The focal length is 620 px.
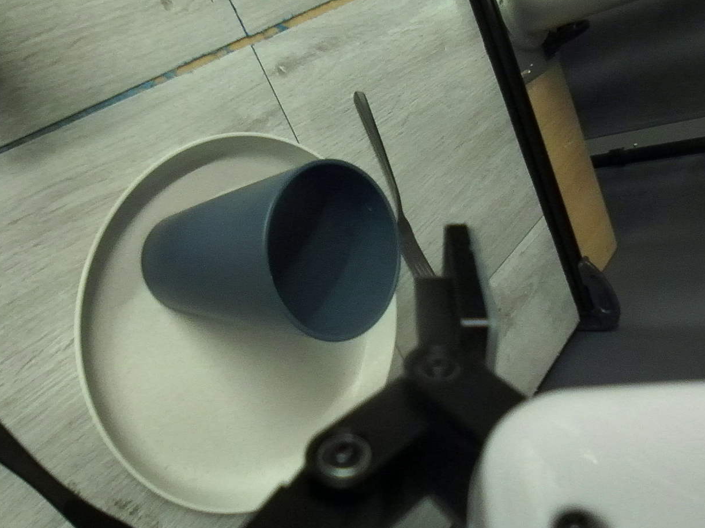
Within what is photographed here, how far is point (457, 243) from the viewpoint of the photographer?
0.445 feet

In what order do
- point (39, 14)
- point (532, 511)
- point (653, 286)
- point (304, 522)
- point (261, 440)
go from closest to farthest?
1. point (532, 511)
2. point (304, 522)
3. point (39, 14)
4. point (261, 440)
5. point (653, 286)

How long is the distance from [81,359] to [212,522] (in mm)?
152

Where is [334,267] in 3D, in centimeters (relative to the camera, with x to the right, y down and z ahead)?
(-1.0, 0.2, 36.5)

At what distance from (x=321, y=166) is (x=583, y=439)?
24.0 centimetres

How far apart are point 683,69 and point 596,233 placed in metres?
0.294

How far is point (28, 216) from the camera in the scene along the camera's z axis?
13.87 inches

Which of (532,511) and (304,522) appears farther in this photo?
(304,522)

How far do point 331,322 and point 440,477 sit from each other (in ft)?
0.703

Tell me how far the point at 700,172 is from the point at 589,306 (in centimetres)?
29.8

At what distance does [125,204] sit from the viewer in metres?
0.370

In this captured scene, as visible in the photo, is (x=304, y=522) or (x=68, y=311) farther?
(x=68, y=311)

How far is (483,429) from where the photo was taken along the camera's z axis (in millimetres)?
90

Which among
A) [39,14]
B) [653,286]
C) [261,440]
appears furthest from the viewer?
[653,286]

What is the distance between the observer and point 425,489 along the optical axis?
114 millimetres

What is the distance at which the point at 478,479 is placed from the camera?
0.078m

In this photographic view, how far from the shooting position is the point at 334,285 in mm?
359

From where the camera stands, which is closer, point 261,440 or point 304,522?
point 304,522

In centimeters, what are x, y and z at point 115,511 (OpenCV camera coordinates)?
(-13.8, 14.5, 38.0)

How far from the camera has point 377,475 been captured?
3.94 inches

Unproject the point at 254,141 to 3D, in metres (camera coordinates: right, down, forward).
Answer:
(-0.067, -0.084, 0.433)

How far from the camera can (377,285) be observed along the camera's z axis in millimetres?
335

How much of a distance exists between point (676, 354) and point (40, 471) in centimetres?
62.6
